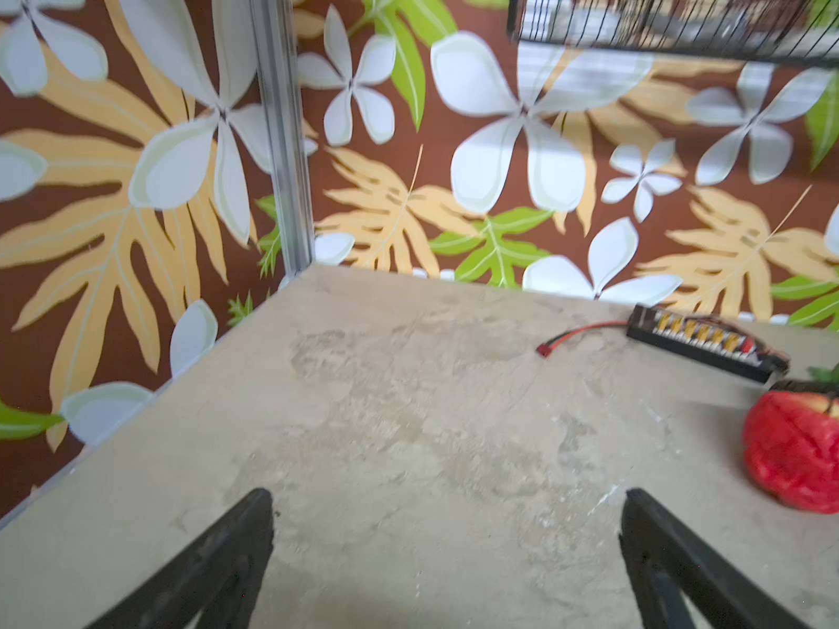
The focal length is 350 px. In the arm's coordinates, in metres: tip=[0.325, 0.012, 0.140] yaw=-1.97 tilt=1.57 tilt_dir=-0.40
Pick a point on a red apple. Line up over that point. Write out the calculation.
Red apple: pixel (818, 446)
Where the gripper would land: below the picture
Gap right in the picture ≈ 0.247 m
Gap up in the picture ≈ 0.105 m
Picture right, in the arm's axes = (cos(yaw), sin(yaw)) = (cos(-1.97), sin(-1.97)) = (-0.389, -0.921)
Picture up, in the arm's axes = (-sin(yaw), cos(yaw)) = (0.921, -0.389)
Move = gap right × picture right + gap up × picture up = 0.247 × (-0.389, -0.921) + 0.105 × (0.921, -0.389) = (0.001, -0.268) m
Target = tip + move = (0.325, 0.012) + (0.001, -0.268) = (0.326, -0.256) m
Length of the move = √(0.001² + (-0.268)²) = 0.268 m
Lined up already (within 0.02 m)? 0.268 ≥ 0.02, so no
